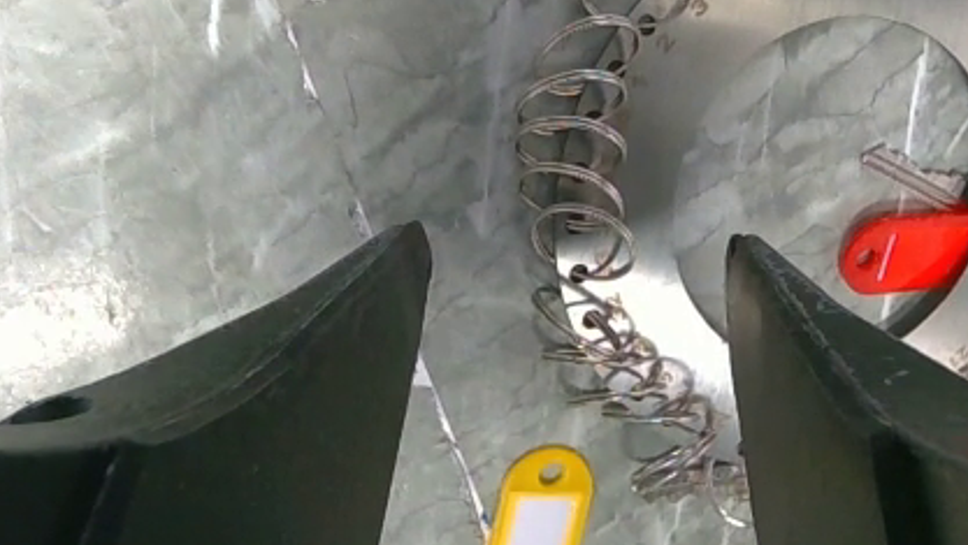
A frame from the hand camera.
Question: Suppose the image is mirrored so that its left and right trade places. Is the red key at pixel (913, 244) then on the left or right side?
Answer: left

Question: Moving a pointer leftward across the image, is the red key at pixel (913, 244) reached after the yellow tag at pixel (530, 536)?
Answer: no

